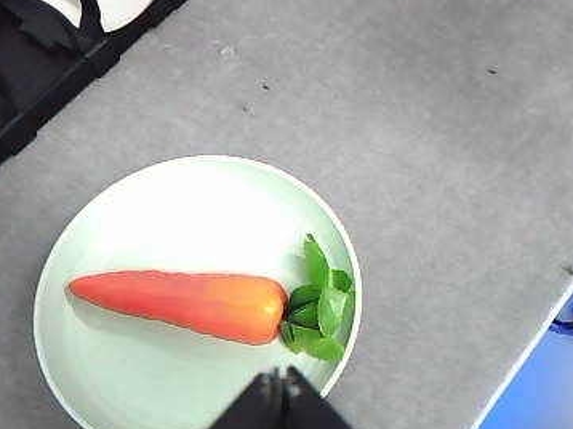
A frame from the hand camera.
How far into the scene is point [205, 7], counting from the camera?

From the viewpoint of this photo, point [205, 7] is 582 mm away.

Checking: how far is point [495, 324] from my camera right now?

Point [495, 324] has a depth from the camera of 440 mm.

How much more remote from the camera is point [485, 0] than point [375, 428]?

From the camera, point [485, 0] is more distant than point [375, 428] by 147 mm.

